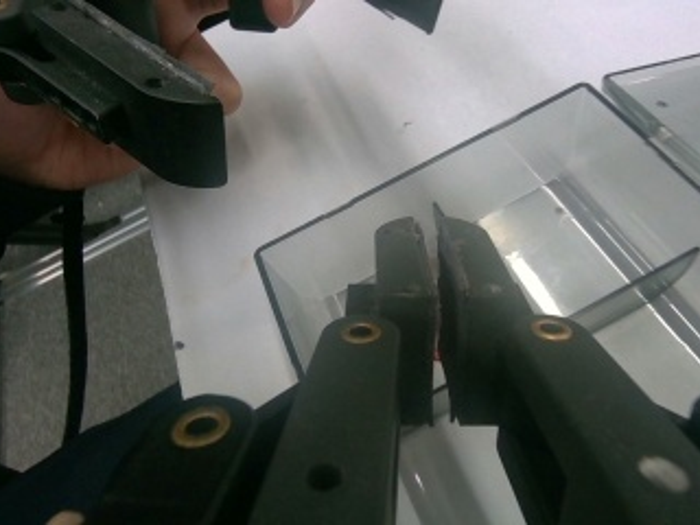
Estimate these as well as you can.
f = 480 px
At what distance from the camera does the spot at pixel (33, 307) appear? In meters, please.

The depth is 1.179 m.

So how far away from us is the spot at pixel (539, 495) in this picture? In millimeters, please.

About 61 mm.

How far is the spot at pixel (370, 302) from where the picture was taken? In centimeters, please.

The spot at pixel (370, 302) sits about 9.0 cm away.

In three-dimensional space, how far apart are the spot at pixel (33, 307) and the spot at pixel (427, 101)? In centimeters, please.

Around 124.2 cm.

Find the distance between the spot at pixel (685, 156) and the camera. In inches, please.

I'd say 4.9 in.

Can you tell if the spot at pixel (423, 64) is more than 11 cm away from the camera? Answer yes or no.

Yes.

